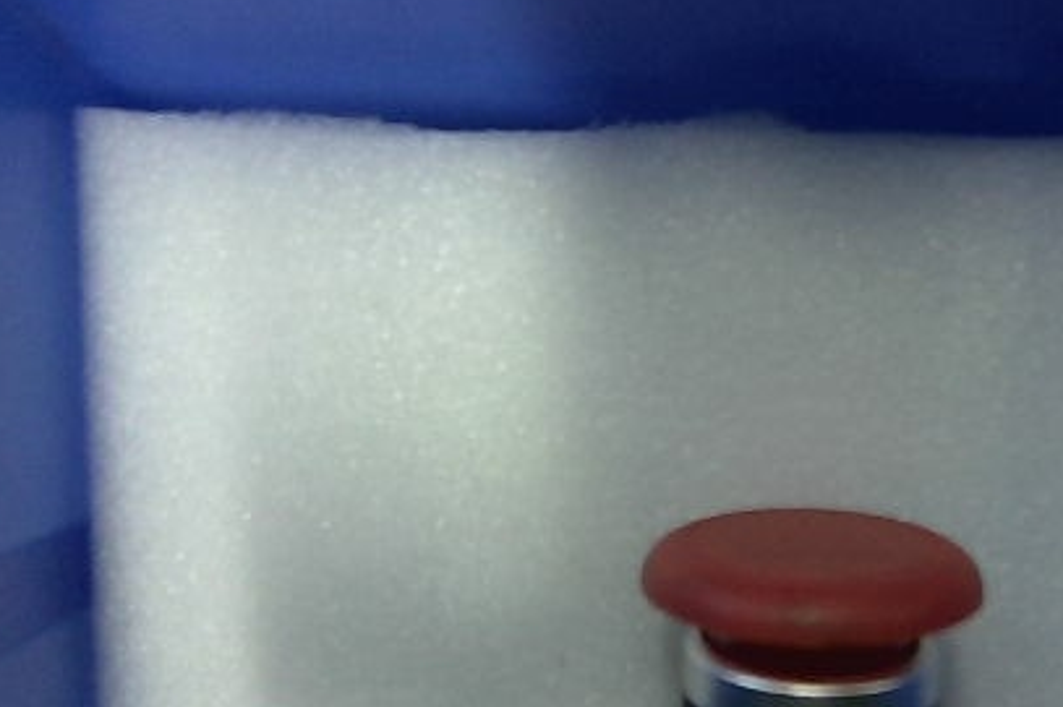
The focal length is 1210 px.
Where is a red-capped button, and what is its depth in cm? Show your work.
Pixel: (758, 577)
Edges: (643, 579), (980, 579)
Apparent span = 980 − 643 = 337 px
Physical span ≈ 3.8 cm
Distance = focal length × physical span / apparent span = 1210 × 3.8 / 337 = 13.6 cm
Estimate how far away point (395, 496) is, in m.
0.158
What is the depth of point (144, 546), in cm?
15.7
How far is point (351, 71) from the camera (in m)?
0.150
